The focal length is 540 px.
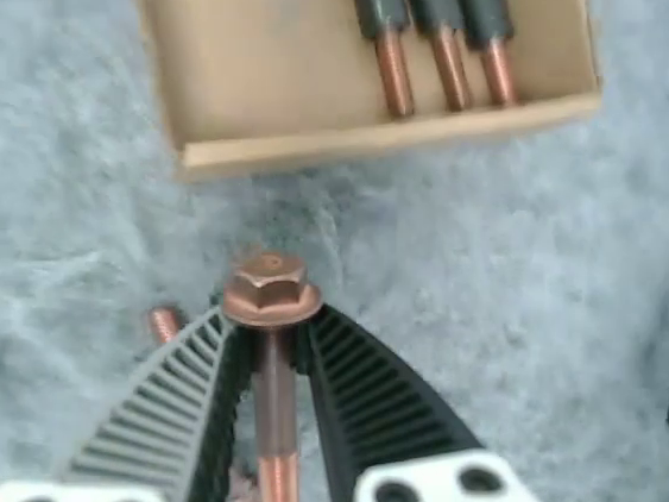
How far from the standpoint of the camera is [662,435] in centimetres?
21.3

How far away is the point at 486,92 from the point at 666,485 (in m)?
0.17

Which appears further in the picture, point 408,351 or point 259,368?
point 408,351

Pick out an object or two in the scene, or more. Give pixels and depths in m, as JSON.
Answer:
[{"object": "copper bolt", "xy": [269, 299], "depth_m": 0.110}]

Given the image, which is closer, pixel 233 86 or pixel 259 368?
pixel 259 368

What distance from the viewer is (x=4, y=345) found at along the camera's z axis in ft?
0.53

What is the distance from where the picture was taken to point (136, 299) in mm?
170

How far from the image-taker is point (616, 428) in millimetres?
207

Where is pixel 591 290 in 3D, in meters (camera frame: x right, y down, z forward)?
(0.098, 0.015, 0.208)

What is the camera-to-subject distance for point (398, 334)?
18.8 cm

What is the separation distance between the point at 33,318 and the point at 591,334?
0.639 feet

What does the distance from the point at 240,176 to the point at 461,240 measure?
82 millimetres

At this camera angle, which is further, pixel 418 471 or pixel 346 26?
pixel 346 26

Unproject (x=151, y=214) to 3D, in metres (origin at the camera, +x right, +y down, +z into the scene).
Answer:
(-0.060, -0.012, 0.173)

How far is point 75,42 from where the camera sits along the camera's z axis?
17.2 cm

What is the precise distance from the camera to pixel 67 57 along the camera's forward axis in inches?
6.75

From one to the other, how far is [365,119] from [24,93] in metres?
0.11

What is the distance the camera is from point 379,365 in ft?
0.33
